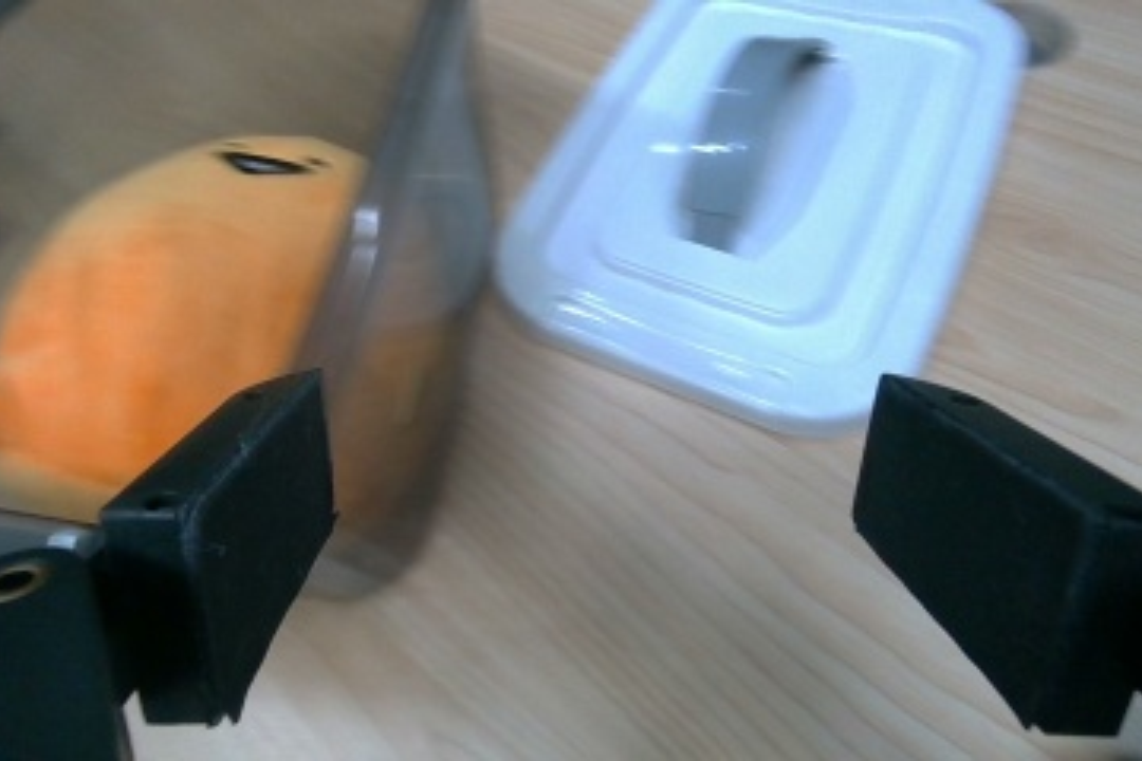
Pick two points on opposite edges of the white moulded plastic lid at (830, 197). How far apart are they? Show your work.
Real span ≈ 17.1 cm
Edge pixels: (592, 101), (965, 252)
Span in the image = √((965 - 592)² + (252 - 101)²) = 402 px
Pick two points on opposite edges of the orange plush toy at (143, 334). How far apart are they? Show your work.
Real span ≈ 12.7 cm
Edge pixels: (26, 483), (300, 138)
Span in the image = √((300 - 26)² + (483 - 138)²) = 441 px
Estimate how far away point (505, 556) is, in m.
0.24
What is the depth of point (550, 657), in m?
0.22
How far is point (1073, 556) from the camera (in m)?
0.06
